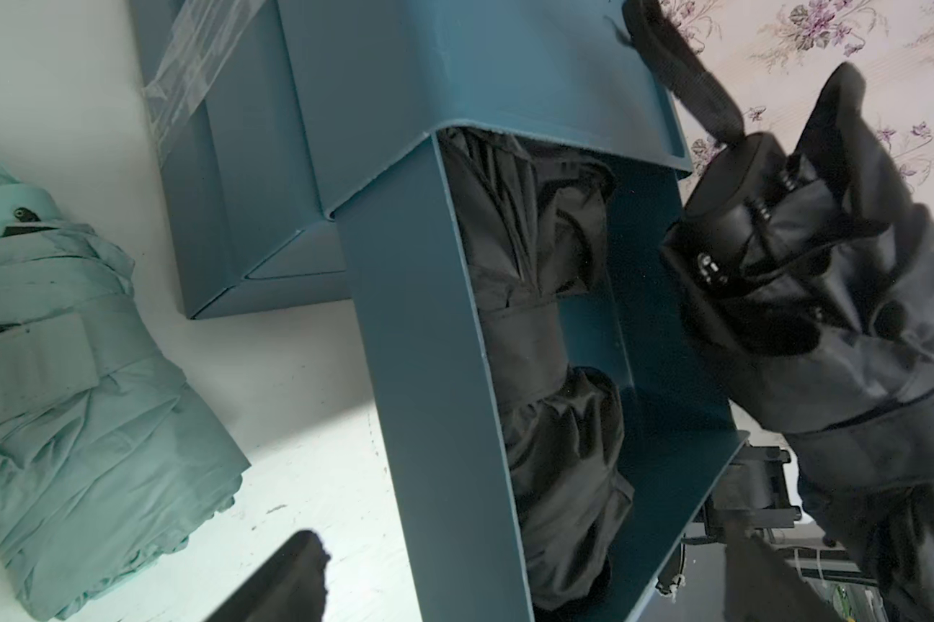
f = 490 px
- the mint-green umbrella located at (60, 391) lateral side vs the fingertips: left
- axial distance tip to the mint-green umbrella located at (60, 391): 9cm
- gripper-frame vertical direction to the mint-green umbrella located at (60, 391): down
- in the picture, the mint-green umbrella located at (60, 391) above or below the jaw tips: above
